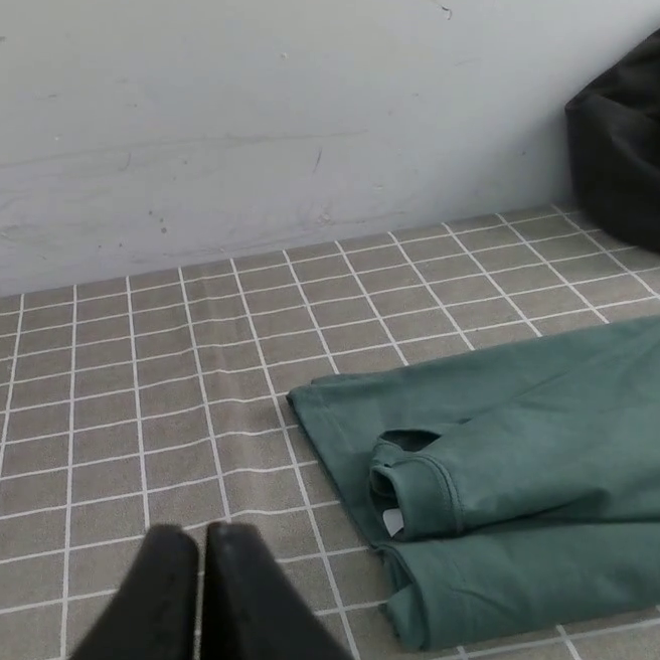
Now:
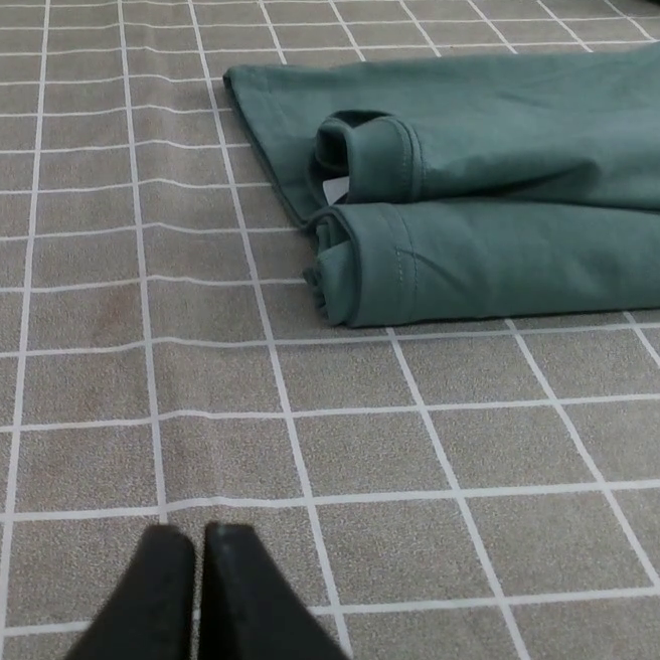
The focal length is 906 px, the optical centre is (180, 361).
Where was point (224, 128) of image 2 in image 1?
[294, 446]
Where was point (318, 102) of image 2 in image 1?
[369, 410]
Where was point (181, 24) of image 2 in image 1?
[244, 339]
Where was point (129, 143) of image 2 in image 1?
[217, 474]
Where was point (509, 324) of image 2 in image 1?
[560, 630]
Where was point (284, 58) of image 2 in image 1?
[335, 365]
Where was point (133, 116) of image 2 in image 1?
[217, 445]
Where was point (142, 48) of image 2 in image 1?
[215, 371]
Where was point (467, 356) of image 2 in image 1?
out of view
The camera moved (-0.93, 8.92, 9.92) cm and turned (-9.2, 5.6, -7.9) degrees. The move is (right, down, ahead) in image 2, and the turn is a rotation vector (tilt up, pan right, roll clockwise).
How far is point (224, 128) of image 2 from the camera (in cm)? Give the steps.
In image 1: (294, 446)
Lens distortion: small
Without the rotation = (294, 446) rotated by (9.2, -5.6, 7.9) degrees = (202, 309)
Shift in y = 309 - 128 = 181 px
Pixels from centre = 309 - 361 = -52 px
Depth = (focal length · move down - pixels from centre · move ahead) / shift = (906 · 8.92 - (-52) · 9.92) / 181 = (8081.52 - (-515.84)) / 181 = 8597.36 / 181 = 47.5 cm
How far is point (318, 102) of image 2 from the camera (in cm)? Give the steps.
In image 1: (369, 410)
Lens distortion: small
Without the rotation = (369, 410) rotated by (9.2, -5.6, 7.9) degrees = (280, 284)
Shift in y = 284 - 102 = 182 px
Pixels from centre = 284 - 361 = -77 px
Depth = (focal length · move down - pixels from centre · move ahead) / shift = (906 · 8.92 - (-77) · 9.92) / 182 = (8081.52 - (-763.84)) / 182 = 8845.36 / 182 = 48.6 cm
